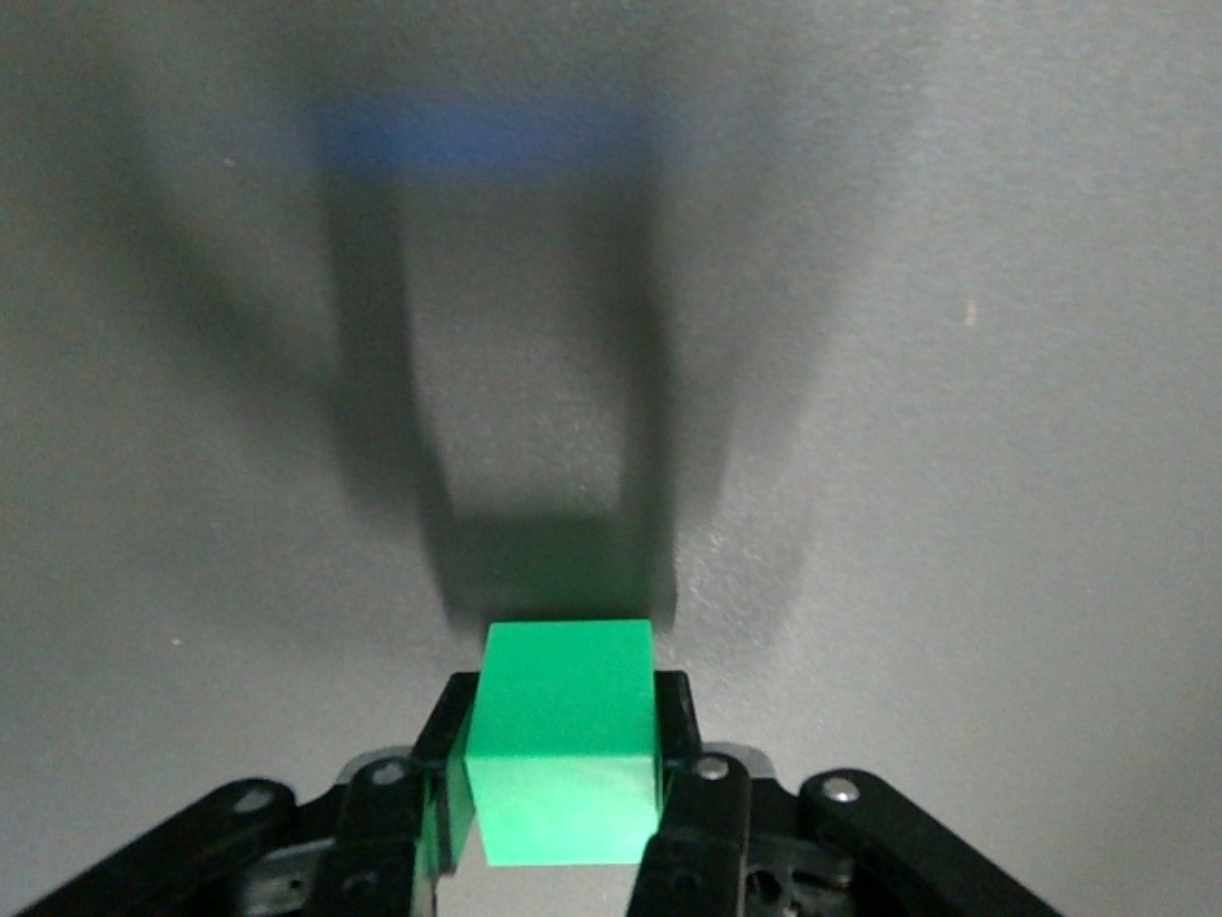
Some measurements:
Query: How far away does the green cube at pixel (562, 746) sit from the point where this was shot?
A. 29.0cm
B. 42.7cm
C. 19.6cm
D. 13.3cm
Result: D
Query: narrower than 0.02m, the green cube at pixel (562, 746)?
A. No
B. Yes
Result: A
